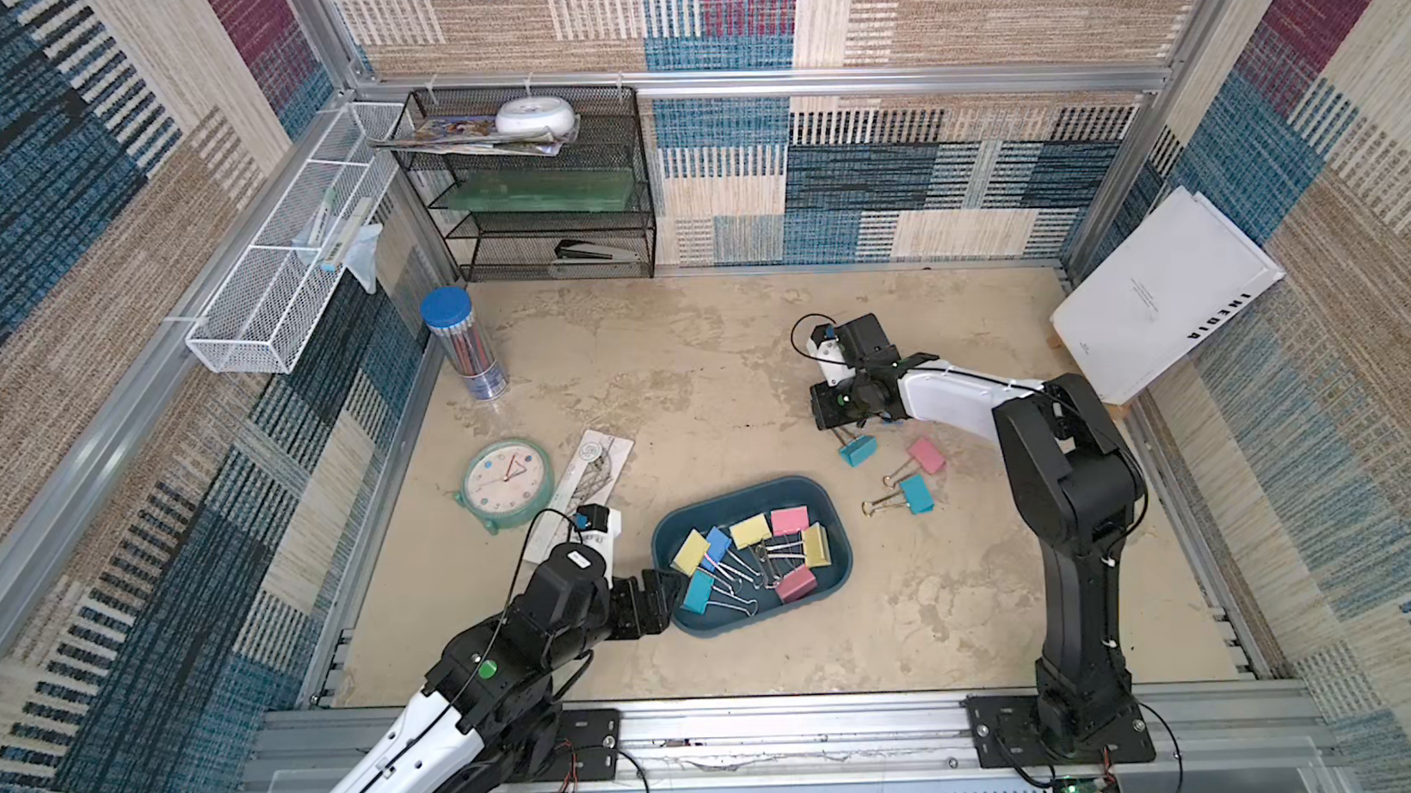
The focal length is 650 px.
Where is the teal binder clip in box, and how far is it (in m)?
(700, 584), 0.846 m
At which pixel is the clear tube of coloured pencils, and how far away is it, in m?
(446, 310), 0.929 m
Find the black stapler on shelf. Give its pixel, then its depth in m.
(566, 248), 1.119 m
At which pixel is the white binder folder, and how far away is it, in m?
(1156, 295), 0.903 m
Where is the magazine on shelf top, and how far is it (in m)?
(541, 131), 0.807 m
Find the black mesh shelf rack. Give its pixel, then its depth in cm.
(521, 181), 109.7 cm
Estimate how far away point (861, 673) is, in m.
0.800
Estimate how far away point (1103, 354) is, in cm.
98.7
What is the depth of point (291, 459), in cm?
82.4
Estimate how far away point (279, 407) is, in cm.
80.6
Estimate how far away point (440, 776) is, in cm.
53.0
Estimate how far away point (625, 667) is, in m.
0.807
